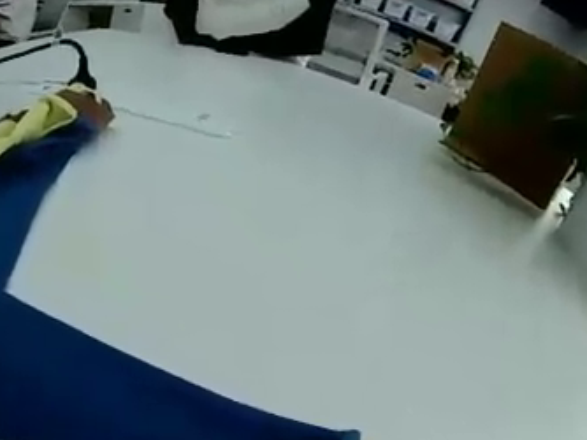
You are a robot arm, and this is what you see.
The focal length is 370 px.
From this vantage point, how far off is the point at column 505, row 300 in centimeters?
roughly 23.1 cm

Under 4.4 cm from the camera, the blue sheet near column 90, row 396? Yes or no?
no

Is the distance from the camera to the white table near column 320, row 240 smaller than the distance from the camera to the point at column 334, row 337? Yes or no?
no

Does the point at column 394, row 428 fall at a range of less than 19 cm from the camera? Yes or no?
yes

